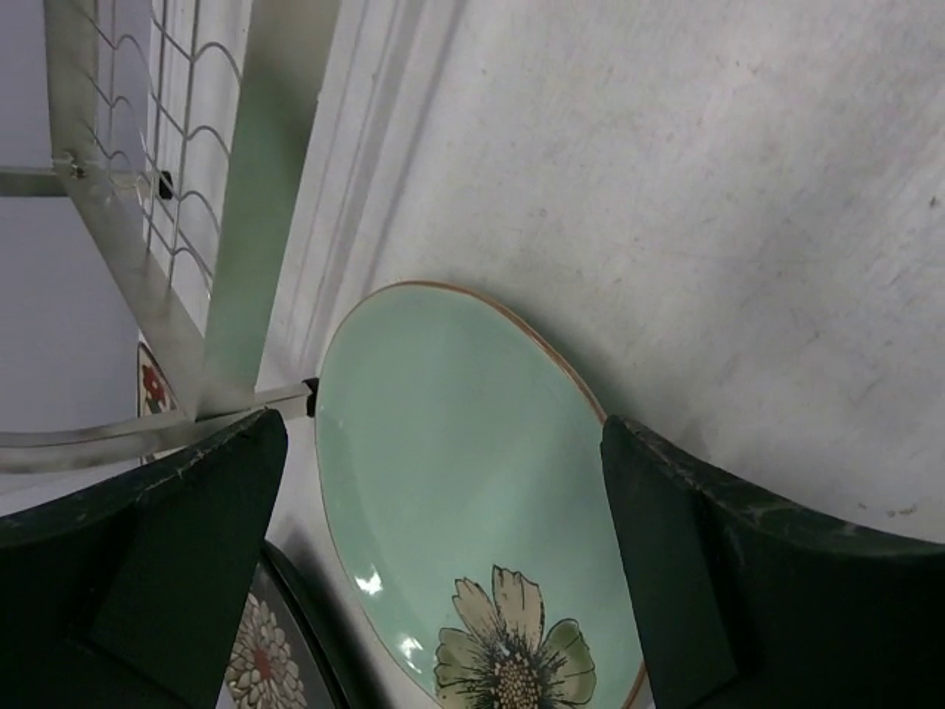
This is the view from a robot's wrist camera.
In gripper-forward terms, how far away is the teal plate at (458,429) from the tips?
5.4 centimetres
